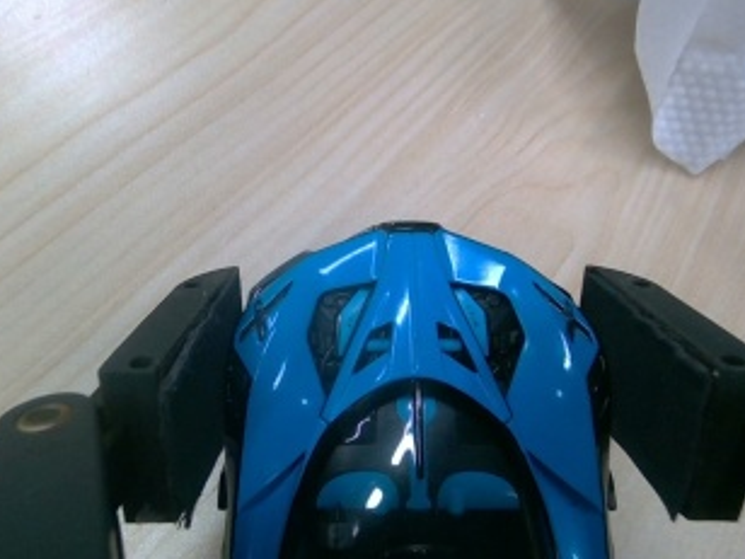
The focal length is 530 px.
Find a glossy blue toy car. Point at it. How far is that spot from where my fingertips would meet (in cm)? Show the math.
Where the fingertips would meet: at (405, 303), depth ≈ 11.4 cm
Glossy blue toy car: at (419, 412), depth ≈ 7.4 cm
Forward = object depth - fingertip depth = 7.4 - 11.4 = -4.0 cm
Right of the fingertips ≈ -0.1 cm
Down from the fingertips ≈ 1.3 cm
Total distance = √(forward² + right² + down²) = √((-4.0)² + (-0.1)² + 1.3²) = 4.2 cm
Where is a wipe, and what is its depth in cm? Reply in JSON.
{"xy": [736, 52], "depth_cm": 14.8}
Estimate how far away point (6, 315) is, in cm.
13.6
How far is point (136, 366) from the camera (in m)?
0.067
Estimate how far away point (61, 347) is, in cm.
13.4
